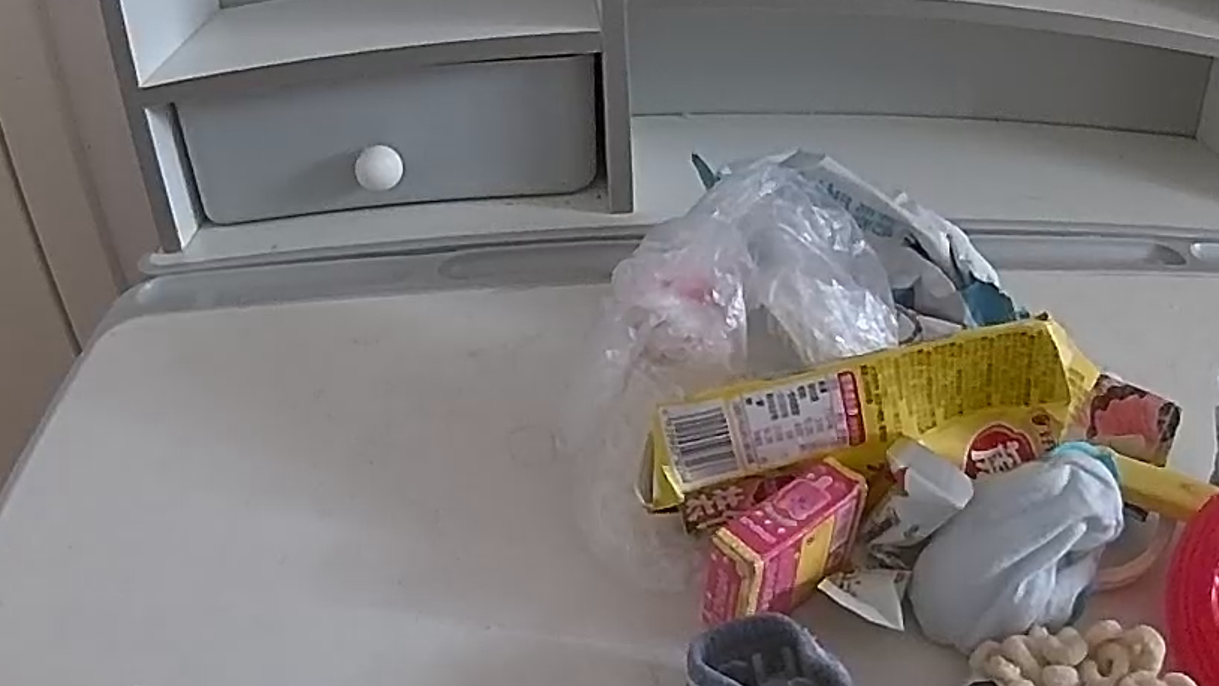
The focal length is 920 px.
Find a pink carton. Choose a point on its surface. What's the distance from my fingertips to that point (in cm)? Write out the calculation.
Where the fingertips would meet: at (552, 678), depth ~ 13.1 cm
Pink carton: at (783, 538), depth ~ 24.9 cm
Forward = object depth - fingertip depth = 24.9 - 13.1 = 11.8 cm
Right of the fingertips ~ 6.4 cm
Down from the fingertips ~ -0.7 cm
Total distance = sqrt(forward**2 + right**2 + down**2) = sqrt(11.8**2 + 6.4**2 + (-0.7)**2) = 13.4 cm
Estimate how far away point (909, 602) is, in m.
0.265
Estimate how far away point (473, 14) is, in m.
0.451
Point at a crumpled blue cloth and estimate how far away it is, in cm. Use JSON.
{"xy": [1016, 568], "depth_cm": 24.2}
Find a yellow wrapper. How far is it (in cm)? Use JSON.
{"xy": [866, 411], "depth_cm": 25.7}
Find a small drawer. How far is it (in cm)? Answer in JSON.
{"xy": [387, 141], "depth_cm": 46.6}
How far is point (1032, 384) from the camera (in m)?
0.251
